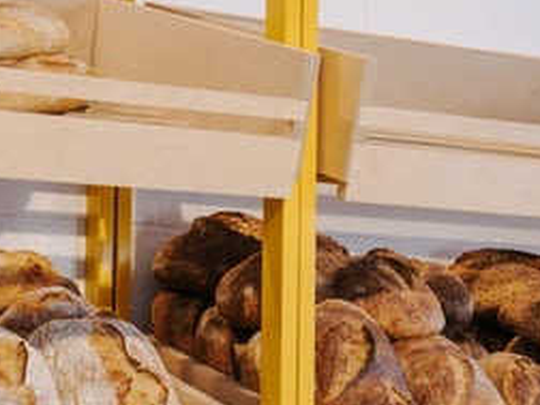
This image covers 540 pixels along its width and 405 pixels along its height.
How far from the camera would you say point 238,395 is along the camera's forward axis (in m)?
1.62

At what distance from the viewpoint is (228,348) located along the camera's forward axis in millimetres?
1694

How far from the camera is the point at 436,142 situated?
205 cm

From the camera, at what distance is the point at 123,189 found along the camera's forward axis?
6.15ft

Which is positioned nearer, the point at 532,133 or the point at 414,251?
the point at 532,133

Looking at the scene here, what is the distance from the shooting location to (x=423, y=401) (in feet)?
5.32

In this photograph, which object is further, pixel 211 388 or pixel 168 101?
pixel 211 388

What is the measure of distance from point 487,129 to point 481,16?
2.43ft

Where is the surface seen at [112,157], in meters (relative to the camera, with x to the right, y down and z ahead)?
(-0.14, -0.04, 1.34)

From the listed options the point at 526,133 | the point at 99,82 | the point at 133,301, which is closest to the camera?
the point at 99,82

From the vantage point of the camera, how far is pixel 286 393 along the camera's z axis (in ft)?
4.92

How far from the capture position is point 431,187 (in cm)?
154

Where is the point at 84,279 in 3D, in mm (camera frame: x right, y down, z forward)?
(-233, 97, 1886)

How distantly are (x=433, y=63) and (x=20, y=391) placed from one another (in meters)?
0.92

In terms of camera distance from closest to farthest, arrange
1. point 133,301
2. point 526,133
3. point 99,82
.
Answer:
point 99,82
point 526,133
point 133,301

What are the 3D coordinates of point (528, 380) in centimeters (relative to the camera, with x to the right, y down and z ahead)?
(30, 20, 172)

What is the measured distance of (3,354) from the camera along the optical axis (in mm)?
1395

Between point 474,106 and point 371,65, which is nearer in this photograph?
point 371,65

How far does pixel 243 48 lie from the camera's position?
152cm

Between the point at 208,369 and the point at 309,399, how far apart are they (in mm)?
224

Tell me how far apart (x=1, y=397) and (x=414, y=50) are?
0.91 metres

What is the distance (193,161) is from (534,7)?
1092mm

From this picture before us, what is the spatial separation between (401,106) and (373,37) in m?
0.11
